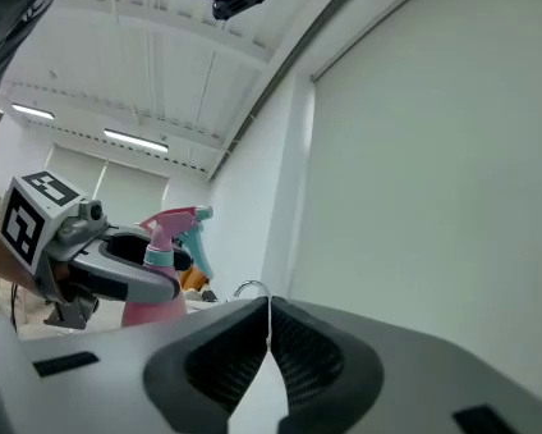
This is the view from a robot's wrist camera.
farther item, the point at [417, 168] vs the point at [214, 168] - the point at [214, 168]
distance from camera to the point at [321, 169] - 1.03 m
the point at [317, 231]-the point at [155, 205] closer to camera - the point at [317, 231]
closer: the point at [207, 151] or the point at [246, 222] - the point at [246, 222]
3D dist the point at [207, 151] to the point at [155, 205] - 1.88 m
